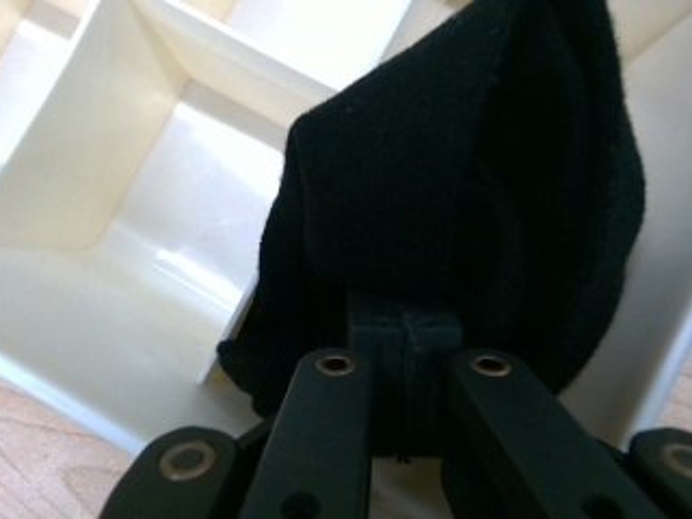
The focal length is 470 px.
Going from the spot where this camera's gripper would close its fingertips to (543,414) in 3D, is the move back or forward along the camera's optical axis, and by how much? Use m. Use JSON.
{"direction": "back", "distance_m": 0.054}

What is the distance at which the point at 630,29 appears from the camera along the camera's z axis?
0.401 feet

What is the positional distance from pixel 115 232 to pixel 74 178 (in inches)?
1.10

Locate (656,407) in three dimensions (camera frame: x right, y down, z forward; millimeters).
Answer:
(40, 19, 61)

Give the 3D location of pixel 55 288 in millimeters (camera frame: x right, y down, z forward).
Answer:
(-61, 6, 98)

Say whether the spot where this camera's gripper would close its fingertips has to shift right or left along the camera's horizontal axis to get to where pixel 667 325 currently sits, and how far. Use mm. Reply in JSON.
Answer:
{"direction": "right", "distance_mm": 36}

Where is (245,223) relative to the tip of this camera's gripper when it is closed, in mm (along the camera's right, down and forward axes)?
(-38, -17, 28)

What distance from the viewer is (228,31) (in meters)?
0.09

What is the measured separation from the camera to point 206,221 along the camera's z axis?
0.14 metres

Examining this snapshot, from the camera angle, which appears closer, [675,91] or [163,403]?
[163,403]

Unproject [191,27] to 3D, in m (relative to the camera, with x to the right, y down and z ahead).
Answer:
(-0.033, -0.050, 0.100)

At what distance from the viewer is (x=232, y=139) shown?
14.1 centimetres

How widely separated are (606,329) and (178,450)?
0.07 meters

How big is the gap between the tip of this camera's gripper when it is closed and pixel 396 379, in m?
0.04

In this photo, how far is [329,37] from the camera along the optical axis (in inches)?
5.63

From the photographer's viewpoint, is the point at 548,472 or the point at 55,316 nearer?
the point at 548,472

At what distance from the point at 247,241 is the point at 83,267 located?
0.146ft

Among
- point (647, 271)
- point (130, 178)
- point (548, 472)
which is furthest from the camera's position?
point (130, 178)

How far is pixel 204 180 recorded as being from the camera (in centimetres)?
14.1

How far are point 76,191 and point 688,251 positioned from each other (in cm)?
12.9

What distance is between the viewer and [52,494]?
0.14 metres

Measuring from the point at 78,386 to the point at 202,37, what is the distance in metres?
0.08

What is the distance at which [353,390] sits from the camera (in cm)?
6.3

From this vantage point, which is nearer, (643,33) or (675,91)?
(675,91)

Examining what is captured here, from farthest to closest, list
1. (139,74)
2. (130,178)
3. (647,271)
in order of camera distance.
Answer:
(130,178), (139,74), (647,271)

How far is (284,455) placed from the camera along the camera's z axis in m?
0.05

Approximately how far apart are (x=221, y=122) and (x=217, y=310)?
0.06 metres
